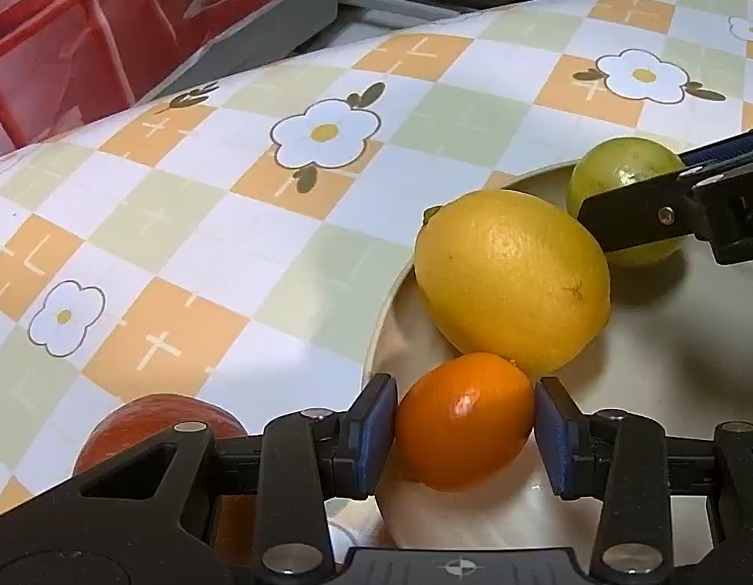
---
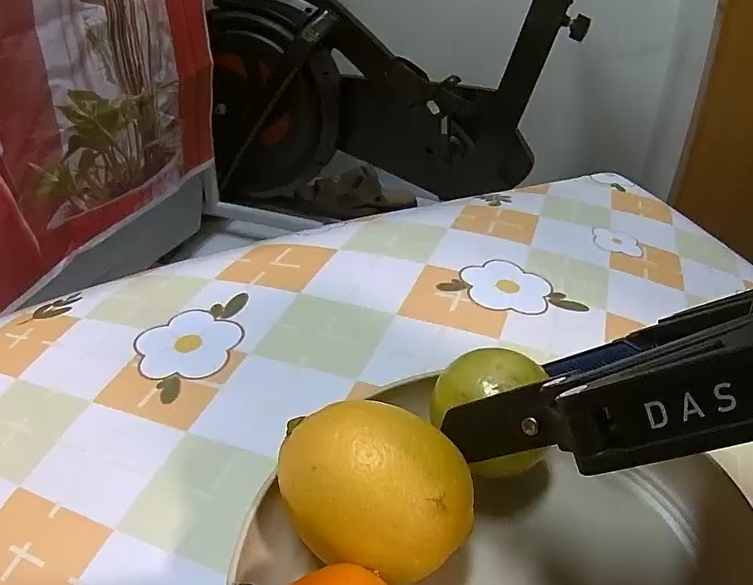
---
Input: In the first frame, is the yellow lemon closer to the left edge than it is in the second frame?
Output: No
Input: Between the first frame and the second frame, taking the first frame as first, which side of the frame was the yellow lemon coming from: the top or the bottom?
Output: The top
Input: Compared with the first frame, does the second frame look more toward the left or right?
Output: Right
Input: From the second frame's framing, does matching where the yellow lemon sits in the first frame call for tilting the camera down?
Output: Yes
